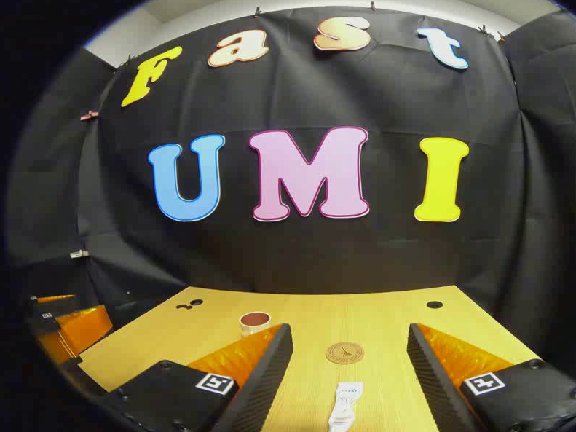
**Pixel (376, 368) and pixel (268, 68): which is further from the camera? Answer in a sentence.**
As for pixel (376, 368) and pixel (268, 68), the farther away is pixel (268, 68).

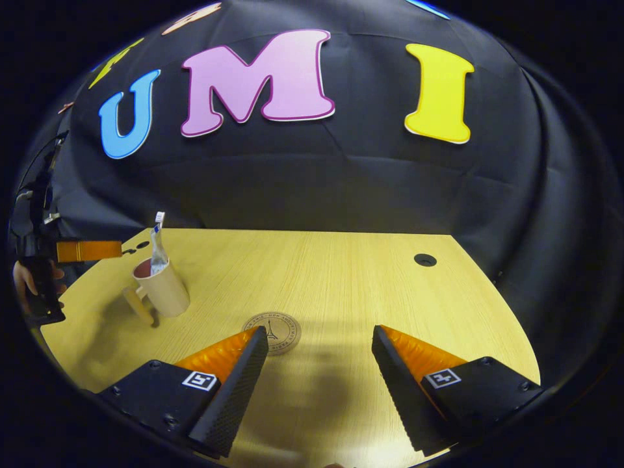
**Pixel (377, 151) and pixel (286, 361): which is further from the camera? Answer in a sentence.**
As for pixel (377, 151) and pixel (286, 361), the farther away is pixel (377, 151).

